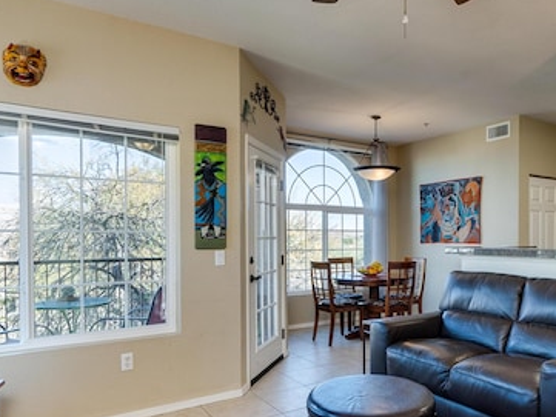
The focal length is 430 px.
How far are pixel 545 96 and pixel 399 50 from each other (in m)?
1.98

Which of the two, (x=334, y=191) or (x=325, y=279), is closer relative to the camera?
(x=325, y=279)

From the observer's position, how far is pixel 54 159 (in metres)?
3.16

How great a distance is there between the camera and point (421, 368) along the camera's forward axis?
2.69m

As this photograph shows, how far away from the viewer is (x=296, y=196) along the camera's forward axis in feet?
20.6

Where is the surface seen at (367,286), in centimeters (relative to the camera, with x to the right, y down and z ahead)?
(108, 95, 506)

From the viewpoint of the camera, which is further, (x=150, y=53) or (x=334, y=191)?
(x=334, y=191)

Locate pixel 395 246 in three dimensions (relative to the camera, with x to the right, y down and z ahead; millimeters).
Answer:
(1910, 625, 6786)

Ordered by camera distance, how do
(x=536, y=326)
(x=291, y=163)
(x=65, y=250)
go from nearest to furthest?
(x=536, y=326), (x=65, y=250), (x=291, y=163)

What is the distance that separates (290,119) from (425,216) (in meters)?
2.45

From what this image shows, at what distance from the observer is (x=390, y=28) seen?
10.1 feet

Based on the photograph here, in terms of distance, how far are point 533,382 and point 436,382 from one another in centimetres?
67

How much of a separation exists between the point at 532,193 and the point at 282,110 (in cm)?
325

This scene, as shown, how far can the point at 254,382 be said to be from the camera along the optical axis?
12.2 ft

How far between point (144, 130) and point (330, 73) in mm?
1688

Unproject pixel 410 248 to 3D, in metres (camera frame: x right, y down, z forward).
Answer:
(2.09, 0.63, 6.54)

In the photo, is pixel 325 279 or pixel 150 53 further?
pixel 325 279

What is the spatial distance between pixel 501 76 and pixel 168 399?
388 centimetres

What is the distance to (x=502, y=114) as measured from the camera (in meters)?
4.96

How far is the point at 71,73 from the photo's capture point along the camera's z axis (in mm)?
3154

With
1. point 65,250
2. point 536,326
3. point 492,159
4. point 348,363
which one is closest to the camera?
point 536,326

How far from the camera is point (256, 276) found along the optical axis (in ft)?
12.8

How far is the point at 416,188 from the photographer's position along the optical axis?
21.3 ft
